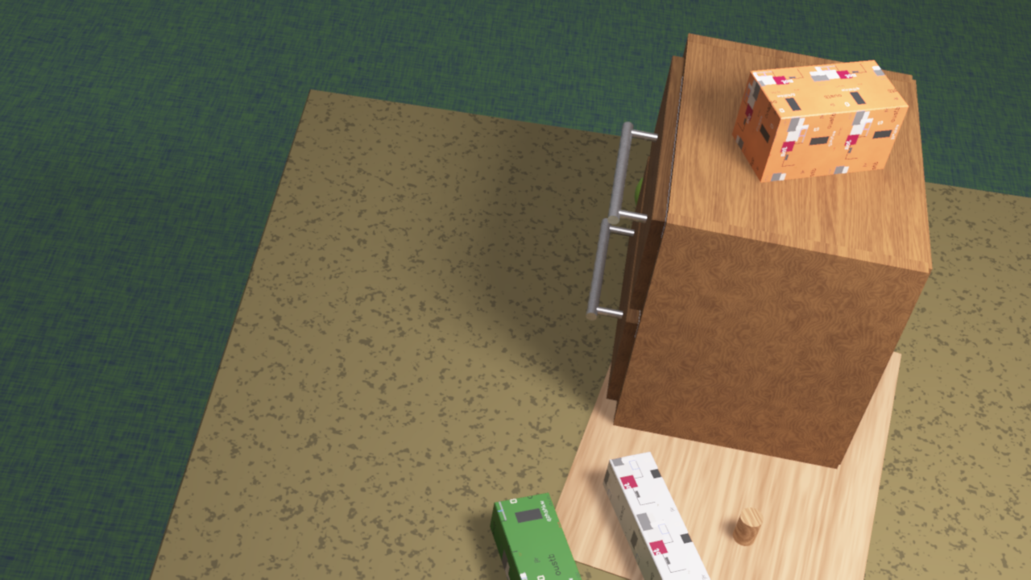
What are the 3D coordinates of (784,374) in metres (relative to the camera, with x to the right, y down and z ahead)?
(0.249, 0.078, 1.272)

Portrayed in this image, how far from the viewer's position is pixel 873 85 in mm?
1214

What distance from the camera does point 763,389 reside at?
1.29 m

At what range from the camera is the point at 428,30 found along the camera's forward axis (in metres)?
3.12

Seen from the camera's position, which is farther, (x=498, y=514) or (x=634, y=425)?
(x=634, y=425)

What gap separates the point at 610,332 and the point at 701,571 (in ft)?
1.06

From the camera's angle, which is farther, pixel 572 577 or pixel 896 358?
pixel 896 358

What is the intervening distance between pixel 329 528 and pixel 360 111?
601 millimetres

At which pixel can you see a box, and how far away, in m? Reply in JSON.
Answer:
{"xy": [818, 120], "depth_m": 1.180}

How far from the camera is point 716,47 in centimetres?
135.7

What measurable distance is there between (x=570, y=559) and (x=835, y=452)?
307 millimetres

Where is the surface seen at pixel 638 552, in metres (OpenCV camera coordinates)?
(0.111, 0.237, 1.243)

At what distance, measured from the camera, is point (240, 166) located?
107.41 inches

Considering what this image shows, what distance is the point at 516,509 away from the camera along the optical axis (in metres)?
1.23

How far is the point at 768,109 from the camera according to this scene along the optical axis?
3.888 ft

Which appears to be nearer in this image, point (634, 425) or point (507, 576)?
point (507, 576)

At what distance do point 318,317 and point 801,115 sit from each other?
54.1 cm

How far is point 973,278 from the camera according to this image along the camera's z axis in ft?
5.18
